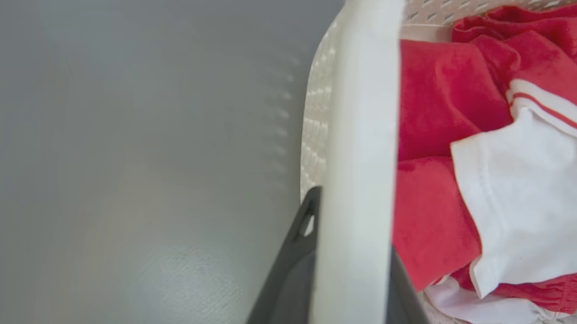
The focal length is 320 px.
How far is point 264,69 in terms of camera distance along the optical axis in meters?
0.20

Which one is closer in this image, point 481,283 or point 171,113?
point 481,283

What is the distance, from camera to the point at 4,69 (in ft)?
0.55

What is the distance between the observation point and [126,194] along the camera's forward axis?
195 mm

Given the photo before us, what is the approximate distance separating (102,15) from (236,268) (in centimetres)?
16.9

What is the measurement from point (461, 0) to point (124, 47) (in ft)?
0.61

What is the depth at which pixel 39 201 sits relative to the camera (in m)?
0.18

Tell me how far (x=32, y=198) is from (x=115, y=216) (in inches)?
1.64

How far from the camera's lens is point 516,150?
0.436 feet

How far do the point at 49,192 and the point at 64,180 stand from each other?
1.0 centimetres

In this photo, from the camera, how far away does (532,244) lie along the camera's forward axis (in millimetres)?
142

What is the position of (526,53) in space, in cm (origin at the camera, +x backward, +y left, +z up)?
(-14.5, -11.9, 5.5)

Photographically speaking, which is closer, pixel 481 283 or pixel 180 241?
pixel 481 283

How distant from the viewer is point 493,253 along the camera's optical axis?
0.14 metres

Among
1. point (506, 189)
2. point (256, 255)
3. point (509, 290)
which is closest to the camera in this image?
point (506, 189)

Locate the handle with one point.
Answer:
(360, 151)

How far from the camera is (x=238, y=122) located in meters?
0.20

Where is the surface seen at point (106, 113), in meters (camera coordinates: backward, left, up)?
(-0.184, 0.099, 0.026)
